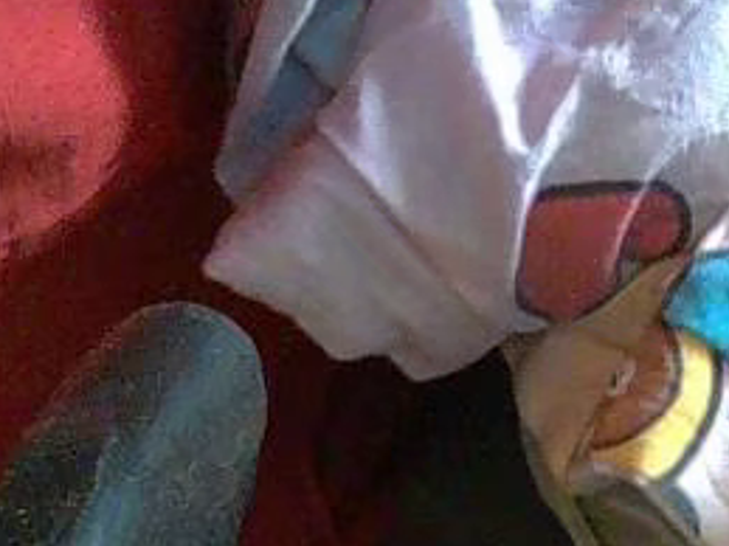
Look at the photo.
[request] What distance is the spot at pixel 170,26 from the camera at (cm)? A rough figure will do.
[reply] about 31 cm
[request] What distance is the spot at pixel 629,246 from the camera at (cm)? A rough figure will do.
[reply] about 34 cm
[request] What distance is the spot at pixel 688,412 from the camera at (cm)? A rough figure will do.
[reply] about 30 cm
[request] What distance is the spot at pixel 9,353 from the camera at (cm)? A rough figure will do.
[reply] about 35 cm
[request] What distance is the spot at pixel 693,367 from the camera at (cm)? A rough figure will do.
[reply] about 31 cm
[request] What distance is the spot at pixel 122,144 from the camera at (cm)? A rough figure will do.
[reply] about 31 cm
